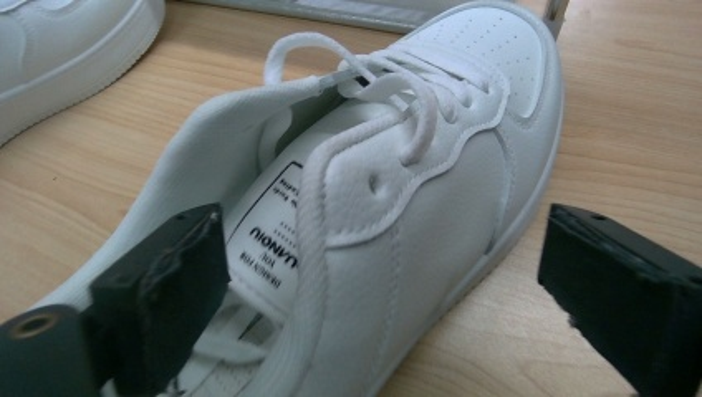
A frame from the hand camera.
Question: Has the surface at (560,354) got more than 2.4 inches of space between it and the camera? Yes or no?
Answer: Yes

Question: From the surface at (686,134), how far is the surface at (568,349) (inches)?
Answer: It comes to 5.6 inches.

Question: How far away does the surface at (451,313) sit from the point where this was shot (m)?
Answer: I'd estimate 0.163 meters.

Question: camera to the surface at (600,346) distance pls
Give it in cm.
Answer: 7.6 centimeters.

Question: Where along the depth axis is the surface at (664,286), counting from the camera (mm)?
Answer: I'd say 61 millimeters.

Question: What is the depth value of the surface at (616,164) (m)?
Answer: The surface at (616,164) sits about 0.191 meters away.

